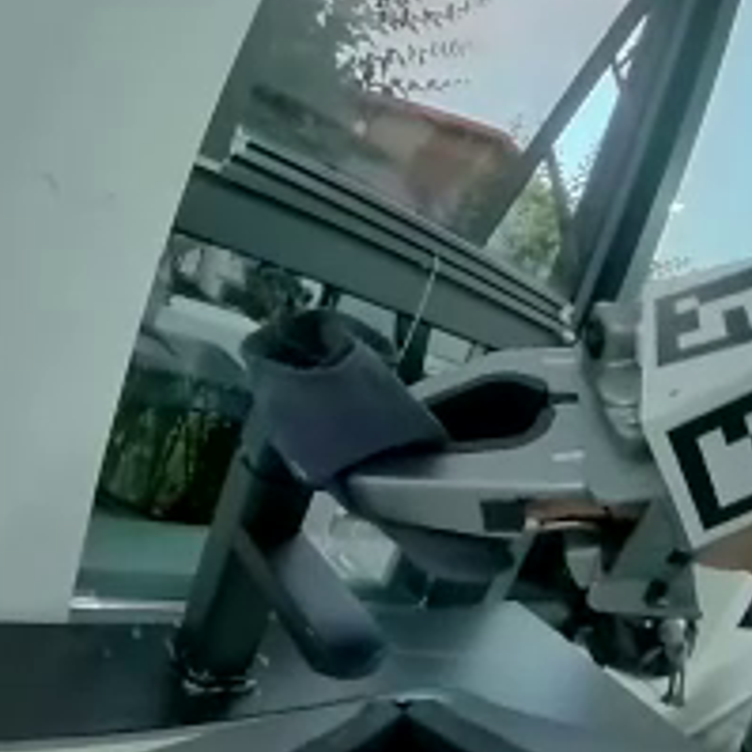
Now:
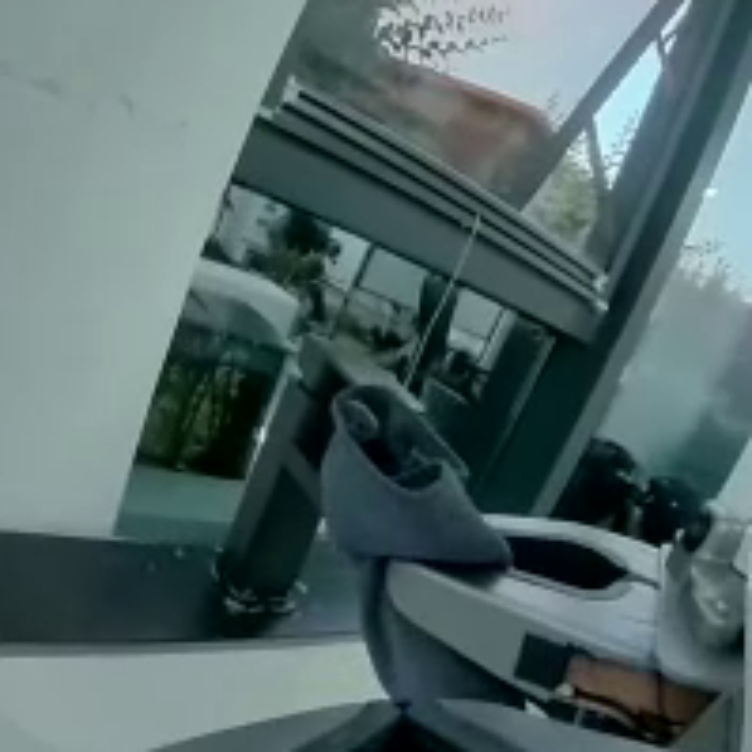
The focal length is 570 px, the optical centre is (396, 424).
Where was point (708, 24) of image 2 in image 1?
[664, 44]
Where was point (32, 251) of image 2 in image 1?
out of view
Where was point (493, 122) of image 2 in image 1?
[460, 148]
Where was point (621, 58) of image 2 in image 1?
[580, 82]
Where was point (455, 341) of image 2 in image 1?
[425, 377]
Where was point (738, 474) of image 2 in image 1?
hidden
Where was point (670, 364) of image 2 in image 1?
hidden
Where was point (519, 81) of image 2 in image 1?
[482, 108]
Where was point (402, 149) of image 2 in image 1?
[354, 192]
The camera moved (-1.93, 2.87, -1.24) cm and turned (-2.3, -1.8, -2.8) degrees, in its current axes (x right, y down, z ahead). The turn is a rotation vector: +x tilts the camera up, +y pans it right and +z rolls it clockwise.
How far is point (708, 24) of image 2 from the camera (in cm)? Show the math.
In image 1: (664, 44)
Lens distortion: too large to triangulate
Depth ≈ 88.4 cm
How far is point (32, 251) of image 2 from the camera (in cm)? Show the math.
In image 1: out of view, so can't triangulate
Depth ≈ 29.9 cm
